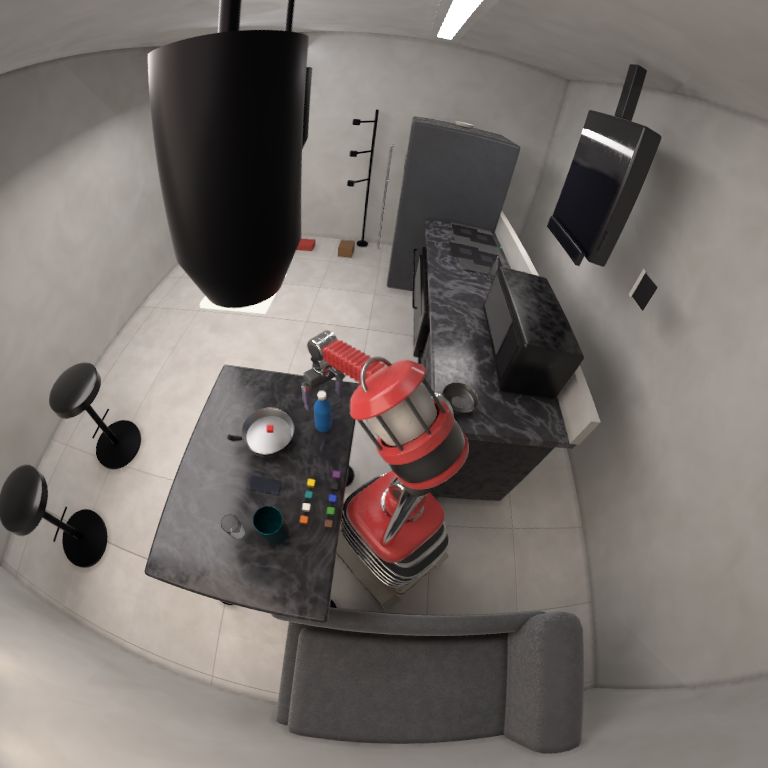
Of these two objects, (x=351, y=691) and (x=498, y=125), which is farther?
(x=498, y=125)

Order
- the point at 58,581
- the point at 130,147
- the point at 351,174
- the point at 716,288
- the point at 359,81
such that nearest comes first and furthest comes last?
the point at 716,288
the point at 58,581
the point at 130,147
the point at 359,81
the point at 351,174

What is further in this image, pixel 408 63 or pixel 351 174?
pixel 351 174

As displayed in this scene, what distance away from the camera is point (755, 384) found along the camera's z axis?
35.40 inches

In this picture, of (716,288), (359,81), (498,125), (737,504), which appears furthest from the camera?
(498,125)

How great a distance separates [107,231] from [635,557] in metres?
4.96

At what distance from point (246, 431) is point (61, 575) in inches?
79.73

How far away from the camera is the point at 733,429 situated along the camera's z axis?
1.01m

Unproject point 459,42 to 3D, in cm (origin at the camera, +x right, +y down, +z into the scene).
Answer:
(77.7, -351.5, 219.6)

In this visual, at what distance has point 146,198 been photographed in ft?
8.89

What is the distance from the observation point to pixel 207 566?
97.1 centimetres

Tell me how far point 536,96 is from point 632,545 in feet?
14.56

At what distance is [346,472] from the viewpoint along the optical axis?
1.30 m

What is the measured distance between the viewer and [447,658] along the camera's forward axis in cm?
113.3

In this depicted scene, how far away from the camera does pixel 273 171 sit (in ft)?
0.66

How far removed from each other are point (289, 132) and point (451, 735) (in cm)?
184.4

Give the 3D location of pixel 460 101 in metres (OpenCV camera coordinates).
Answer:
(0.865, -3.195, 2.872)

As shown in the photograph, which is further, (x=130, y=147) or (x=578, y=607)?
(x=130, y=147)

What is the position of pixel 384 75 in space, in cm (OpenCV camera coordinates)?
(0.6, -342.6, 270.5)

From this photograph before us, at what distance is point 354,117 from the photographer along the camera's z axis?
3126 mm

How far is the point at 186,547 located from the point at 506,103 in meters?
4.70

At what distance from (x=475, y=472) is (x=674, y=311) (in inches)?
62.72

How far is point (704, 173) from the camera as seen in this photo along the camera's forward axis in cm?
108.0
